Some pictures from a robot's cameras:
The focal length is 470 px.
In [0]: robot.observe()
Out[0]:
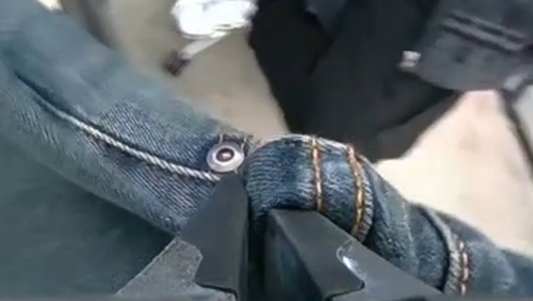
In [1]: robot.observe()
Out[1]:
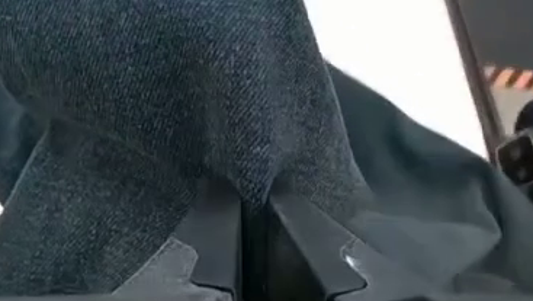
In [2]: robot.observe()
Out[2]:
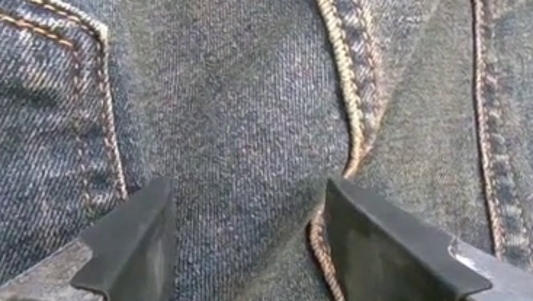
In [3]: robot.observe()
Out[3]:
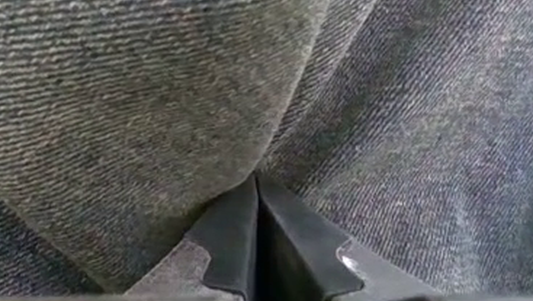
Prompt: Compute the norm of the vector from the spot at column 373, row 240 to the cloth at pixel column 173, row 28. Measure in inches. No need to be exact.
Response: 3 inches

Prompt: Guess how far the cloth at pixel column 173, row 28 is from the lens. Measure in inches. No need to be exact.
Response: 3 inches

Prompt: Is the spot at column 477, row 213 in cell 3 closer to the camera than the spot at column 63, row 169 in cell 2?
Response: Nope

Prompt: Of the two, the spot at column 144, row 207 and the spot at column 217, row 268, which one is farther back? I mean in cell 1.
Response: The spot at column 144, row 207

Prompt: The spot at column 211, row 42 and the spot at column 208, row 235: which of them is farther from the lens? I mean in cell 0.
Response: The spot at column 211, row 42

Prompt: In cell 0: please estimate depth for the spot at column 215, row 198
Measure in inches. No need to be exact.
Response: 4 inches

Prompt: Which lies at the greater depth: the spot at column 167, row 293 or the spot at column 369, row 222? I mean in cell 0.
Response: The spot at column 369, row 222

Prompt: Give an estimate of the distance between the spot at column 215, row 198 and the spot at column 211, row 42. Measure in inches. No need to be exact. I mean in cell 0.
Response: 44 inches

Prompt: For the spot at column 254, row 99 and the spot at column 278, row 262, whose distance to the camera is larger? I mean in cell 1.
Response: The spot at column 254, row 99

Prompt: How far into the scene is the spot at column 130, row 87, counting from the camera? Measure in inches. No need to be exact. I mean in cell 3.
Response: 3 inches

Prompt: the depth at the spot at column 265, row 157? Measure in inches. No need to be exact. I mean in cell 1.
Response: 4 inches

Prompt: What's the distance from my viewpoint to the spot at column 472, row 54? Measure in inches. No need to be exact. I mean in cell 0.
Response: 23 inches

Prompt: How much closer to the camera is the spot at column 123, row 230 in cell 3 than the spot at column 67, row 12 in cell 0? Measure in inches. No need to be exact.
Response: 5 inches

